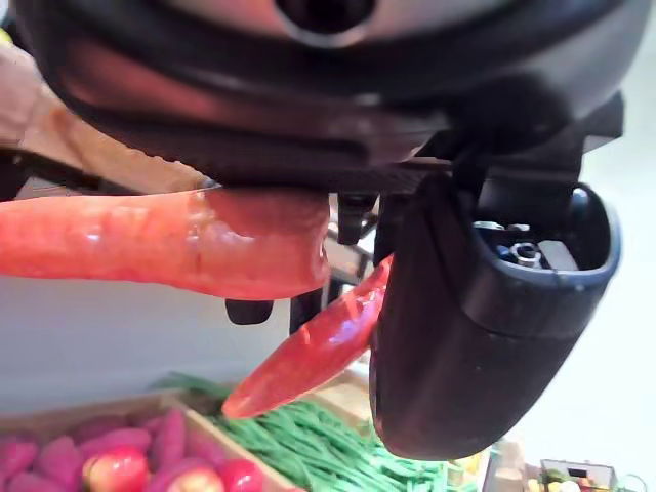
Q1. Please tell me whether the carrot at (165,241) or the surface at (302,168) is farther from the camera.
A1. The carrot at (165,241).

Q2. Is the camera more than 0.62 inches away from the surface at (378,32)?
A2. Yep.

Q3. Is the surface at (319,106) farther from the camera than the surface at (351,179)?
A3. Nope.

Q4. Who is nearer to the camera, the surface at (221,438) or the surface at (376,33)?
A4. The surface at (376,33).

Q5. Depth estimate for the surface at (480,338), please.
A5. 2.0 inches.

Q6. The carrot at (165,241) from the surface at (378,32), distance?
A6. 3.0 inches.

